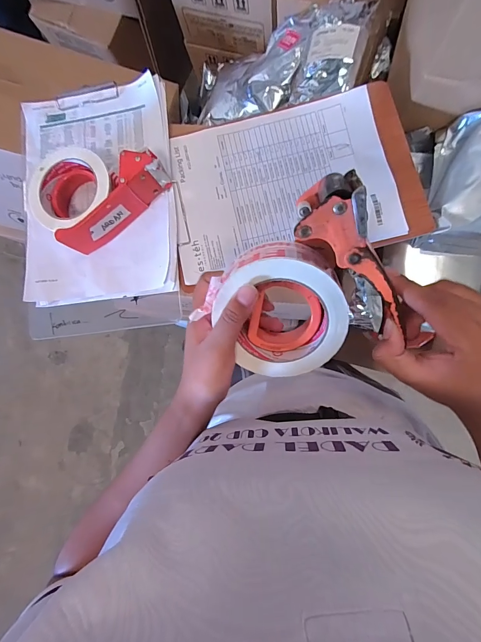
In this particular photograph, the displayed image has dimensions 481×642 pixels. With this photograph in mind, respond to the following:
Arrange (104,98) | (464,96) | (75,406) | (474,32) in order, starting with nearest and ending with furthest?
(474,32), (464,96), (104,98), (75,406)

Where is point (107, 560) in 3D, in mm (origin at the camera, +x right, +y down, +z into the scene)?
(-69, 124, 165)

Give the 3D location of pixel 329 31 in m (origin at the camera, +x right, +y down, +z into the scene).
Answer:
(0.144, -0.465, 0.529)

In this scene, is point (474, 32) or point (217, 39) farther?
point (217, 39)

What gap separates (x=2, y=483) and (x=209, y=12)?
6.525 feet

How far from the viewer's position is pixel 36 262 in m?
0.458

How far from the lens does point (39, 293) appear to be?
0.450m

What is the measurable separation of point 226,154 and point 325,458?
1.341 feet

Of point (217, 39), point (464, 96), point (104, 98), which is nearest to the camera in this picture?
point (464, 96)

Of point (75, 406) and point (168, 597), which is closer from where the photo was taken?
point (168, 597)

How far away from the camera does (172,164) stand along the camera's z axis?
45.3 centimetres

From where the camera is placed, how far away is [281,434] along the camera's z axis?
247mm

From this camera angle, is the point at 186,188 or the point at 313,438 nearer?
the point at 313,438

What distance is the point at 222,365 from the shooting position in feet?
0.863

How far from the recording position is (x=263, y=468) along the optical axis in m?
0.197

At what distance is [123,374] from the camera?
1490mm

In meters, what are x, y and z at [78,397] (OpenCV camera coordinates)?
(-0.812, 0.383, 1.627)

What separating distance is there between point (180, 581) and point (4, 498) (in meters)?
1.925

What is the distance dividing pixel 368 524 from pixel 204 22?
1035 mm

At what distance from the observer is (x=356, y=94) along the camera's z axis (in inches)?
17.39

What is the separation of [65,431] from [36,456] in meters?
0.163

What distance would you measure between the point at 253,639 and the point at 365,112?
54.2 cm

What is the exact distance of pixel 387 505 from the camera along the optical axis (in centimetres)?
16.6
